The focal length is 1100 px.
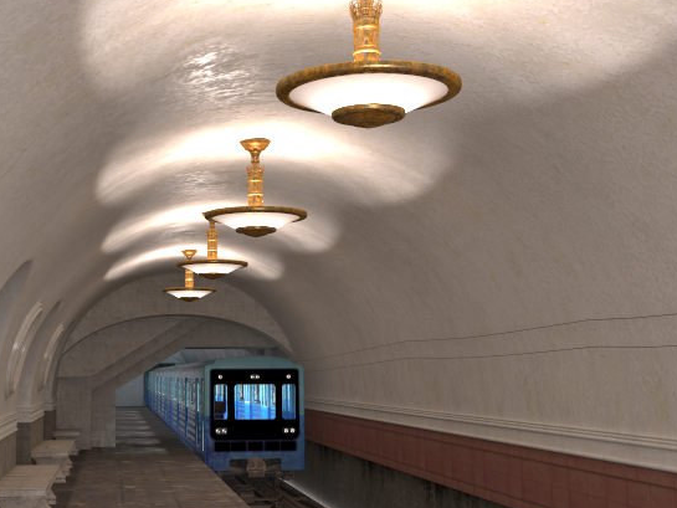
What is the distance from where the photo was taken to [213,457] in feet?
76.1

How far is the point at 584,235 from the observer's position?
9.04m

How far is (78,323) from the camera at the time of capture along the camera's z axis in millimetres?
24267

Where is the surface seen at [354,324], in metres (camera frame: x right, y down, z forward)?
(0.25, 1.15, 18.16)

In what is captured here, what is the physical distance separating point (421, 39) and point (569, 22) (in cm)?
118

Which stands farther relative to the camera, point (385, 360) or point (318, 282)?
point (318, 282)

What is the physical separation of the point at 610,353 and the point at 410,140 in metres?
2.47

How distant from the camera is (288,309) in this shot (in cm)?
2267

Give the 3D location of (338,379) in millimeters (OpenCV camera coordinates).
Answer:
(-14, 2352, 20868)

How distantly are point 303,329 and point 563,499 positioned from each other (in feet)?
40.0

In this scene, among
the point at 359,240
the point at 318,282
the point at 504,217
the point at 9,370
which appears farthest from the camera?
the point at 318,282

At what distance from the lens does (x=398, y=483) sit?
1717 cm

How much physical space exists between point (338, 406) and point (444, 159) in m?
11.8

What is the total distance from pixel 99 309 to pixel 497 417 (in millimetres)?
13880

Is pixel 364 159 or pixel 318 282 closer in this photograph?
pixel 364 159

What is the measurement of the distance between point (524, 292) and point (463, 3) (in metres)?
4.64

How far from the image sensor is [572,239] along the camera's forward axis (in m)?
9.28

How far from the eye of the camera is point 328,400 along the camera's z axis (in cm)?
2197

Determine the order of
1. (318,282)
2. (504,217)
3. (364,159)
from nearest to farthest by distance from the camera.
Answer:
1. (504,217)
2. (364,159)
3. (318,282)

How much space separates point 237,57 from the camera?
7.74 metres

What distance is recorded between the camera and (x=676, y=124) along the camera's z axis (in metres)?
6.93

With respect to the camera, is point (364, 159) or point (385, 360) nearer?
point (364, 159)

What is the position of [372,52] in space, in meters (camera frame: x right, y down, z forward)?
(0.18, -1.09, 6.00)
